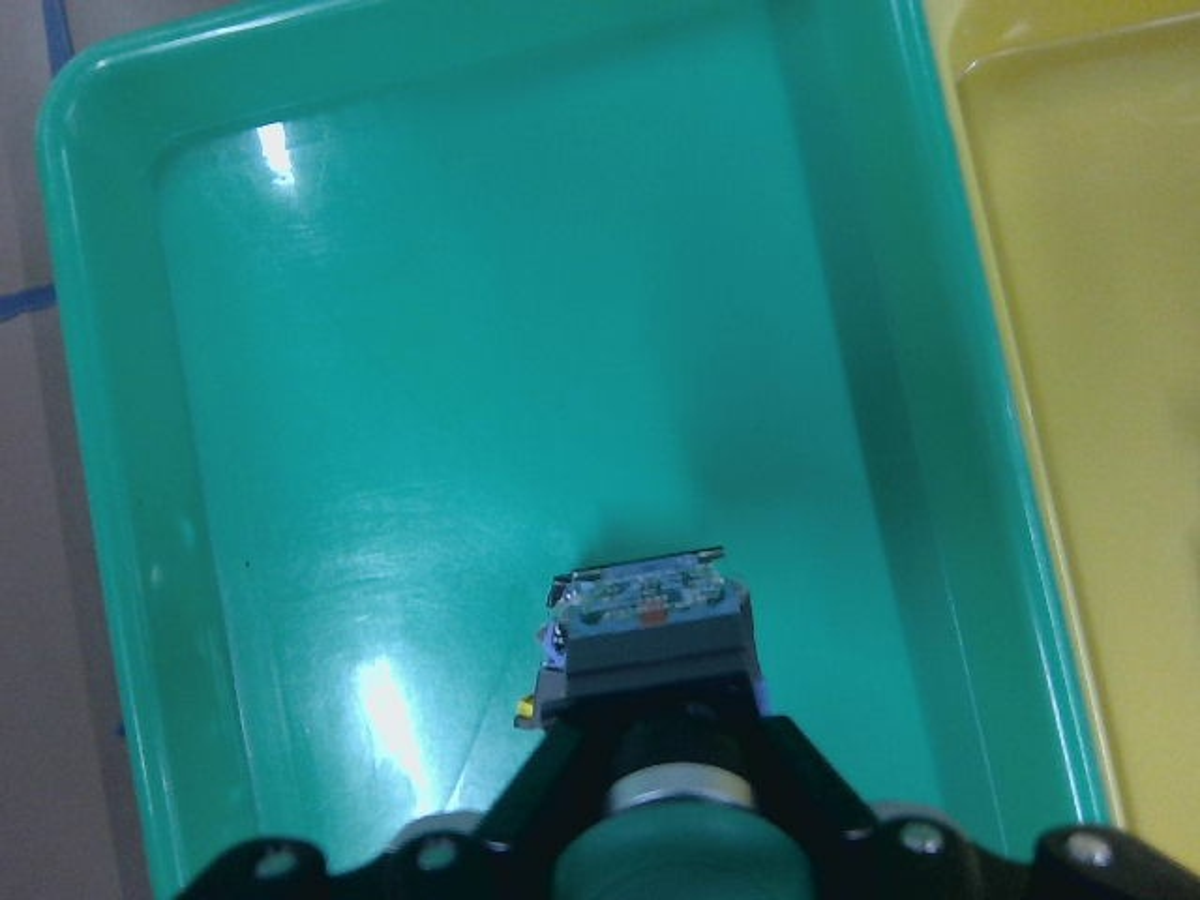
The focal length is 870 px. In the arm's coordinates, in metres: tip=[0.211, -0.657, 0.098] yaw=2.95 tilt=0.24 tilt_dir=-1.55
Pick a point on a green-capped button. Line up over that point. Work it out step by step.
Green-capped button: pixel (649, 630)
Spot straight below the gripper: (664, 687)
Error right in the picture ~ -0.003 m
Error up in the picture ~ 0.025 m
Picture right, in the arm's axes = (cos(yaw), sin(yaw)) = (cos(2.95), sin(2.95)) = (-0.982, 0.190)
Picture up, in the arm's axes = (-sin(yaw), cos(yaw)) = (-0.190, -0.982)
Move = error right * picture right + error up * picture up = -0.003 * (-0.982, 0.190) + 0.025 * (-0.190, -0.982) = (-0.002, -0.025) m
Goal = tip + move = (0.211, -0.657) + (-0.002, -0.025) = (0.209, -0.682) m
Length of the move = sqrt((-0.002)**2 + (-0.025)**2) = 0.025 m
Already lined up (within 0.02 m)? 0.025 >= 0.02, so no
